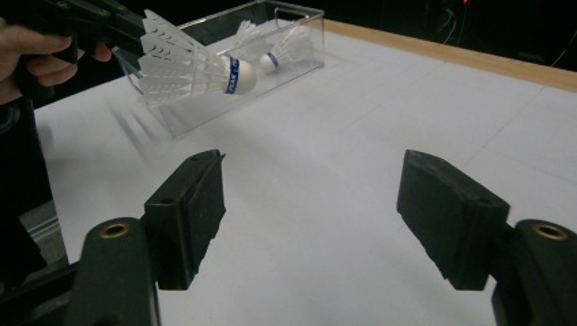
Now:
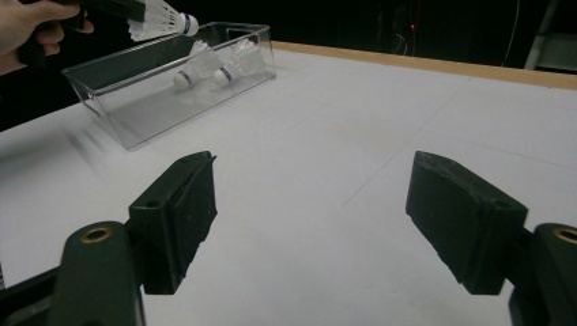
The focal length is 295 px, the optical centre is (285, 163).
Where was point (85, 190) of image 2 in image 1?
[135, 178]
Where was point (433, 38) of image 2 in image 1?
[487, 16]
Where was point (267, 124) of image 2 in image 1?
[316, 122]
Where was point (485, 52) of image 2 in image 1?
[546, 35]
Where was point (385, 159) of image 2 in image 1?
hidden
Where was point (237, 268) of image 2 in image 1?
[289, 285]
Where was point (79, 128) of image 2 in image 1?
[126, 107]
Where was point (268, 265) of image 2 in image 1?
[321, 286]
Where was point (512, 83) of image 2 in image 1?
out of view
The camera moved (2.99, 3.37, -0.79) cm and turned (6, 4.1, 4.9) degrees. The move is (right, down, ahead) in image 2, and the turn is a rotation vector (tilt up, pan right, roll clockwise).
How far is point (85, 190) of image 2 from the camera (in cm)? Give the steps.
Match in image 1: (135, 178)
Lens distortion: small
Without the rotation = (135, 178) rotated by (-6, -4.1, -4.9) degrees = (108, 225)
Disparity in y = 225 − 190 = 35 px
Pixels from centre = 225 − 163 = 62 px
Depth = (focal length × move down − pixels from centre × move ahead) ÷ disparity = (295 × 3.37 − 62 × (-0.79)) ÷ 35 = (994.15 − (-48.98)) ÷ 35 = 1043.13 ÷ 35 = 29.8 cm
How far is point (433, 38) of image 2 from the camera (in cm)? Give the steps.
Match in image 1: (487, 16)
Lens distortion: small
Without the rotation = (487, 16) rotated by (-6, -4.1, -4.9) degrees = (438, 44)
Disparity in y = 44 − 38 = 6 px, too small to triangulate
Depth by eye ≈ 168.3 cm
